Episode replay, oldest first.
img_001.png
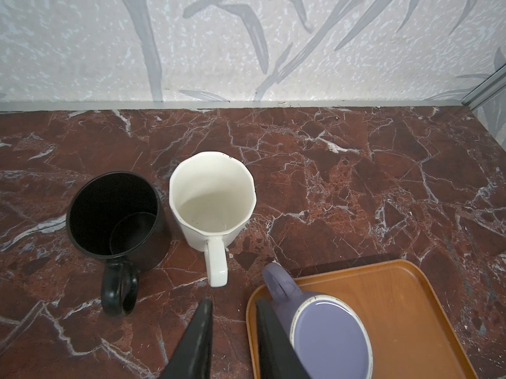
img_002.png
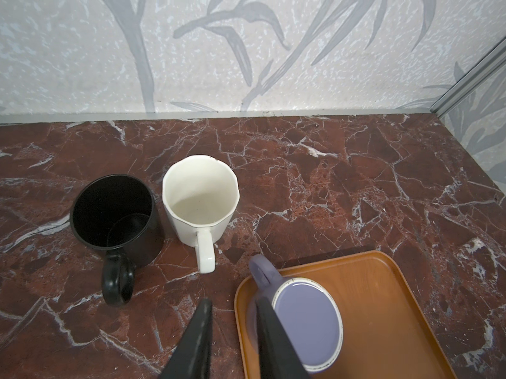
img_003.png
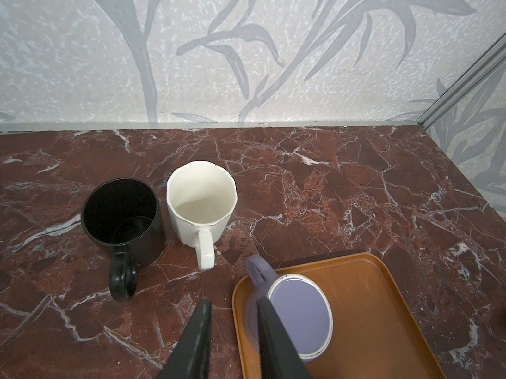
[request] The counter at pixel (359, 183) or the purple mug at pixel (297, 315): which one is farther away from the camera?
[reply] the counter
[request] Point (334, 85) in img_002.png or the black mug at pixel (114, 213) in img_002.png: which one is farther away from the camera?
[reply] point (334, 85) in img_002.png
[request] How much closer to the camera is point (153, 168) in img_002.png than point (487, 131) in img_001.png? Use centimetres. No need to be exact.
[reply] 21cm
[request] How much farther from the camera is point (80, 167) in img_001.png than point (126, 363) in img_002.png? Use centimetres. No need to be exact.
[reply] 7cm
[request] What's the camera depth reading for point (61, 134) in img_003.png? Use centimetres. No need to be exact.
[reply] 36cm
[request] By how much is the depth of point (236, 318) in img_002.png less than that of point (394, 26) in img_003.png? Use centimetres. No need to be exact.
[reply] 19cm
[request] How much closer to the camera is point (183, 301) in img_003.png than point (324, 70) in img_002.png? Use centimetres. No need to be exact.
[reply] 20cm
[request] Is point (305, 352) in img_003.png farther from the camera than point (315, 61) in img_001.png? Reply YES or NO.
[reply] NO
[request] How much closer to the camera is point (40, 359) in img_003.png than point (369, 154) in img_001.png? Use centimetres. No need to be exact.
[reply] 22cm
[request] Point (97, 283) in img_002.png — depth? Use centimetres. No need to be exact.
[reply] 25cm
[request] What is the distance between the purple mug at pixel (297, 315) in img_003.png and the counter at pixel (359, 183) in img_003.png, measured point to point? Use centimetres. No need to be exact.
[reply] 35cm
